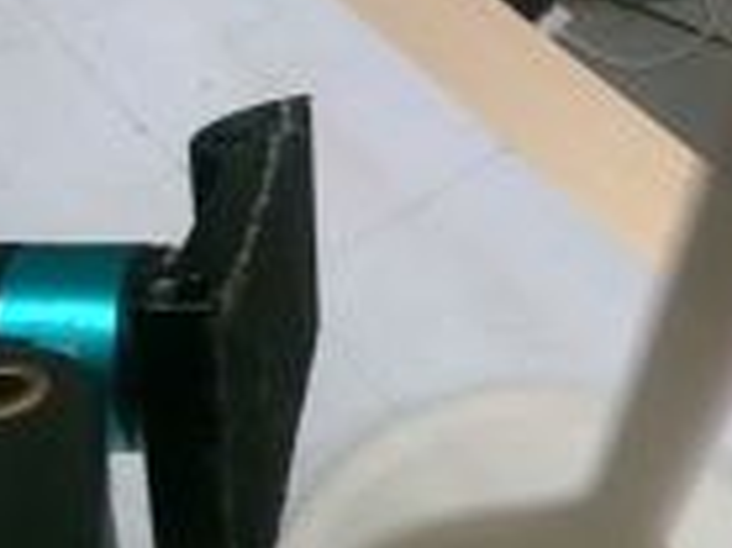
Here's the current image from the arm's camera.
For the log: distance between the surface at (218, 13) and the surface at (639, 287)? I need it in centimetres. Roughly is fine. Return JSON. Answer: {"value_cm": 25}
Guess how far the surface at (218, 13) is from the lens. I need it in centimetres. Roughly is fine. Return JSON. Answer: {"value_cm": 57}
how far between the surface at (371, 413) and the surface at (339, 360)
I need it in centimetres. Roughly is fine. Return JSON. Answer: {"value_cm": 3}
